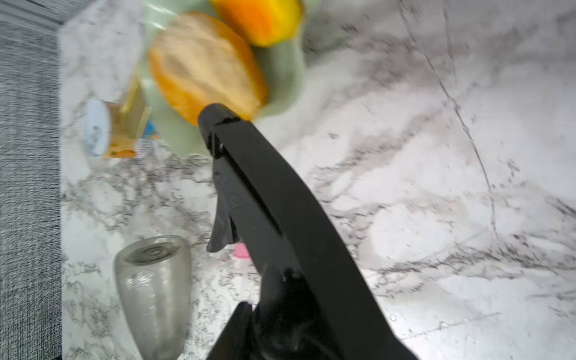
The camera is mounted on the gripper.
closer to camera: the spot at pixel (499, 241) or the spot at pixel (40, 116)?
spot at pixel (499, 241)
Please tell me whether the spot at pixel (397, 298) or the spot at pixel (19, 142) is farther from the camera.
spot at pixel (19, 142)
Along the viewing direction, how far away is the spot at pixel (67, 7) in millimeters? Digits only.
592
